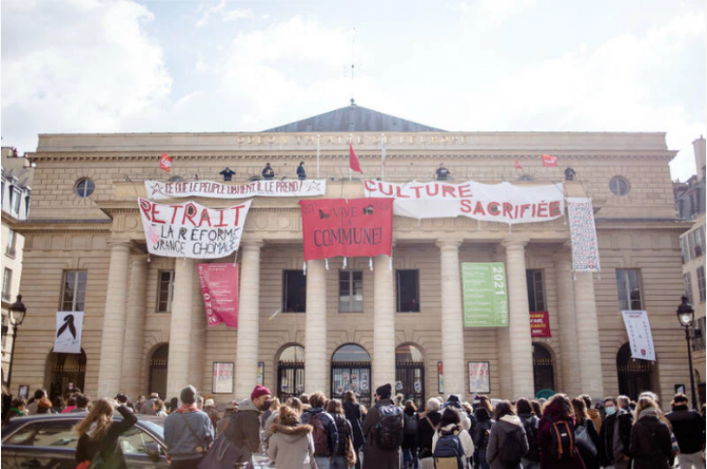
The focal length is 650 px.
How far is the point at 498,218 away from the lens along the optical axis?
2541cm

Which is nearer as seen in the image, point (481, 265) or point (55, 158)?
point (481, 265)

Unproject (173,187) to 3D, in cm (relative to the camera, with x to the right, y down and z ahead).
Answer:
(-706, -186, 2562)

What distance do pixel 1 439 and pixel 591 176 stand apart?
2870 centimetres

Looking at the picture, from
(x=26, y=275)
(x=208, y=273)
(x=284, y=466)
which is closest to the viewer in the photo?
(x=284, y=466)

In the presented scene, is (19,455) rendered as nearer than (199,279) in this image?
Yes

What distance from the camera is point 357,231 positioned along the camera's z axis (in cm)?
2495

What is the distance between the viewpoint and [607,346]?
28.8 meters

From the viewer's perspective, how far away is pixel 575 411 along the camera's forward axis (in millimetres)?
9414

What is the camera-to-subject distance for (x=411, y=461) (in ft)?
48.3

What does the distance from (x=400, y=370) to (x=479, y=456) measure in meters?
16.6

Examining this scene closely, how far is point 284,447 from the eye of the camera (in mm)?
8125

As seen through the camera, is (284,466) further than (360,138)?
No

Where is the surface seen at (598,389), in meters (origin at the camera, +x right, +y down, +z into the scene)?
(9.19, 5.82, 24.52)

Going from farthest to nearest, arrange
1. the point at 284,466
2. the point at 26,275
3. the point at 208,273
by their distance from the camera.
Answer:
the point at 26,275 > the point at 208,273 > the point at 284,466

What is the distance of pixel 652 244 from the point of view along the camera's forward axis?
98.1ft

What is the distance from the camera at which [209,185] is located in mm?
25703

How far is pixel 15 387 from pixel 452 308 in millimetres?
20053

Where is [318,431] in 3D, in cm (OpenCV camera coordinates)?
(-51, 285, 941)

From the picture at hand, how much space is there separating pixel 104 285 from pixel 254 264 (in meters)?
8.94

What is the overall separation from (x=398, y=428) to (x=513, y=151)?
23577 mm

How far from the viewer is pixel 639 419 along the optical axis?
8.75 m

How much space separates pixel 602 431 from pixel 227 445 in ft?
20.8
